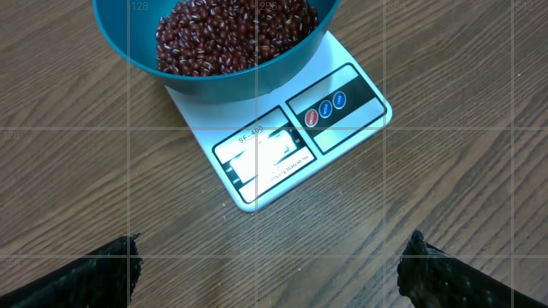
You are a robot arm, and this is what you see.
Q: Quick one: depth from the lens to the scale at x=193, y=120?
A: approx. 9.5 inches
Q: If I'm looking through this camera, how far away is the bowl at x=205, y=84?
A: approx. 6.2 inches
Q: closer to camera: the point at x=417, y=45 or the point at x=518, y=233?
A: the point at x=518, y=233
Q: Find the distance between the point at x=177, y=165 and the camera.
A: approx. 9.8 inches
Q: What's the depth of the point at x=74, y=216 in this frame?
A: approx. 9.5 inches
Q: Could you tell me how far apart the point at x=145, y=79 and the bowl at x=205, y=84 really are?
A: approx. 6.1 inches
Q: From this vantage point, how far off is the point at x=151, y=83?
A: approx. 10.9 inches
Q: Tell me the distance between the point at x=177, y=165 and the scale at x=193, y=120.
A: approx. 1.7 inches
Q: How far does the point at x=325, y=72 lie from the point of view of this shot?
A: approx. 9.5 inches
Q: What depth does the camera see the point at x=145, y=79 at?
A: approx. 11.0 inches
